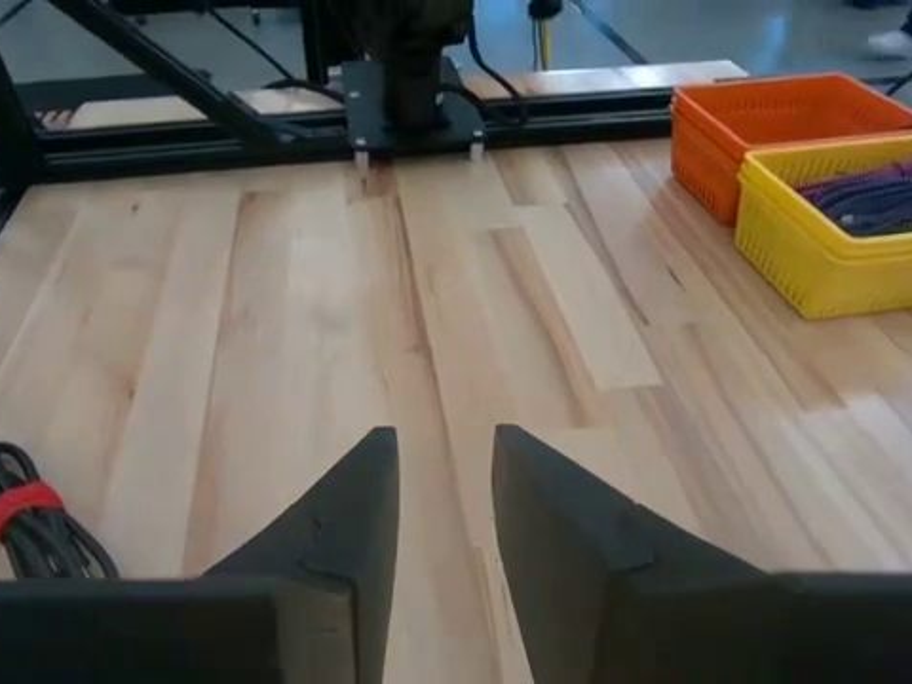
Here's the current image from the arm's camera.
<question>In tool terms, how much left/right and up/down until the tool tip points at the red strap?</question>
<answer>Left by 18.6 cm, then down by 11.5 cm</answer>
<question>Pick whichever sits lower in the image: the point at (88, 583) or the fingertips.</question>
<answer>The point at (88, 583)</answer>
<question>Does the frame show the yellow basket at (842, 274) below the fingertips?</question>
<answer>No</answer>
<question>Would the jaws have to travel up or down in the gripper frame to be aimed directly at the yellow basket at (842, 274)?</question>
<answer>Down</answer>
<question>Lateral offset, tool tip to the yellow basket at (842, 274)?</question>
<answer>Right by 25.6 cm</answer>
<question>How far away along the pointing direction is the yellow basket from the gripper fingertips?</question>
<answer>25.9 cm</answer>
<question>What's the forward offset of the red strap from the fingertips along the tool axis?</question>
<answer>15.3 cm</answer>
